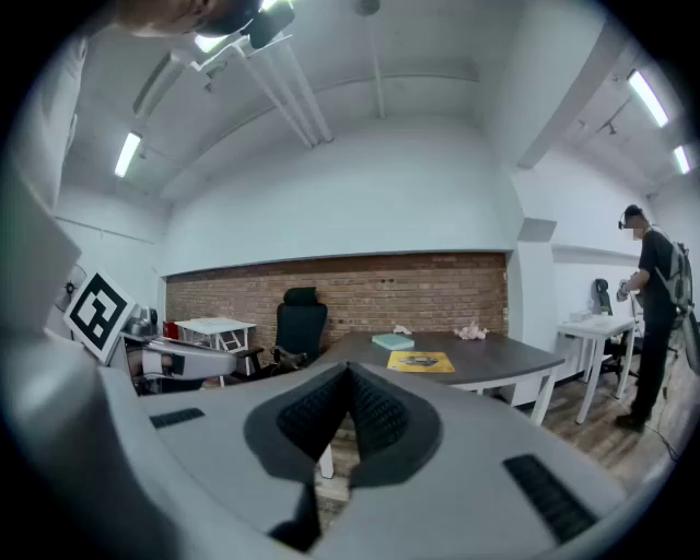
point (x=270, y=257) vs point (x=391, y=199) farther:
Point (x=270, y=257)
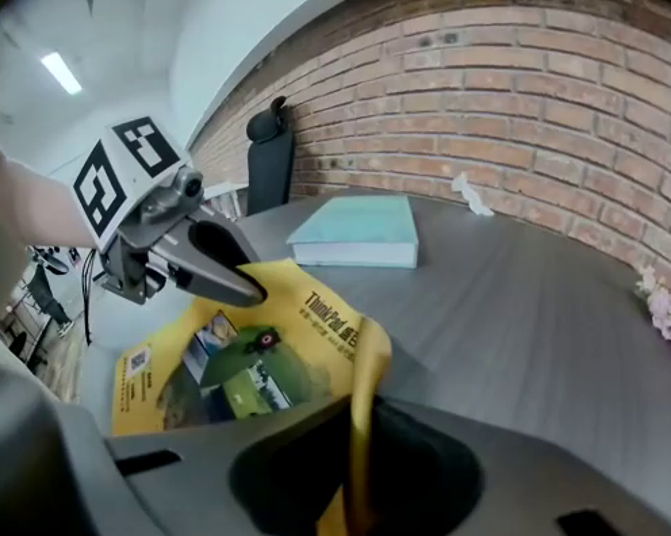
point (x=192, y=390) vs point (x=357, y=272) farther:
Point (x=357, y=272)
